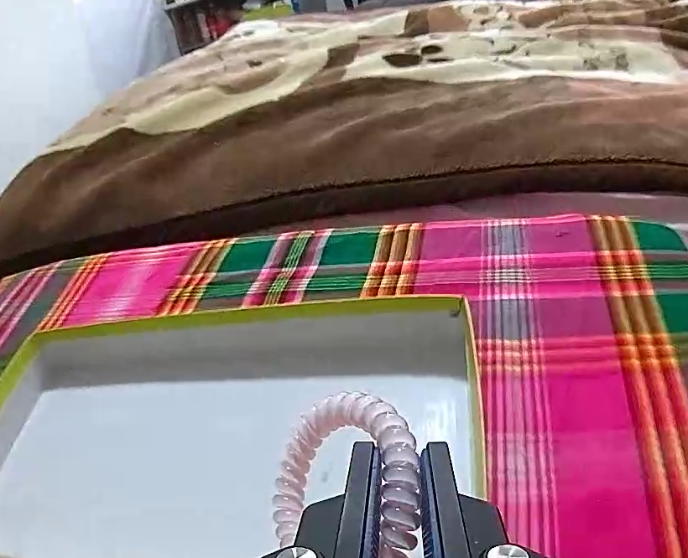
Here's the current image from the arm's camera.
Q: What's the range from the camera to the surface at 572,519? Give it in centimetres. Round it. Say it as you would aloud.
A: Seventeen centimetres
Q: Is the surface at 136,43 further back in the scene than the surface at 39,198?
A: Yes
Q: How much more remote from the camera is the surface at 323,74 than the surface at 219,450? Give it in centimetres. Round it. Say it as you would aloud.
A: Sixty-eight centimetres
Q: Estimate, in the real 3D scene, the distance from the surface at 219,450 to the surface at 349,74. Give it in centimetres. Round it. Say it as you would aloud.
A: Seventy-eight centimetres
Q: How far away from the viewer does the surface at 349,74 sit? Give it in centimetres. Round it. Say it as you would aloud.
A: Eighty-eight centimetres
